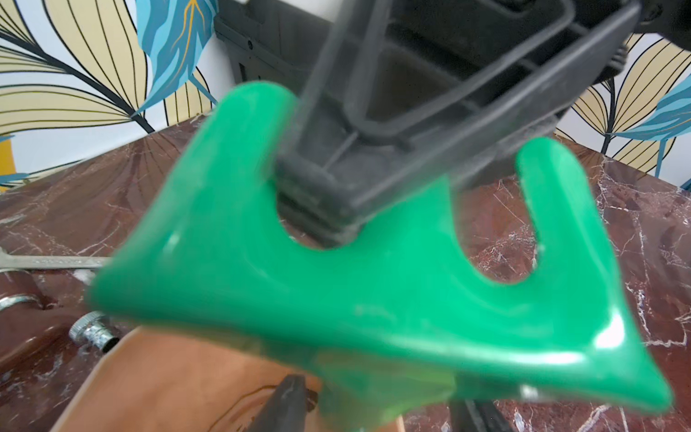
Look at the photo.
How far is the silver wrench seen at <32, 261> from where the picture was taken? No need to be exact. Answer: 31cm.
Depth of the point at <114, 116> from the viewer? No need to be exact. Answer: 45cm.
At what distance from the camera does the point at <38, 170> appear? No need to be exact. Answer: 41cm.
Between the point at <263, 43> and the point at <594, 310>, which is further from where the shot was taken? Answer: The point at <263, 43>.
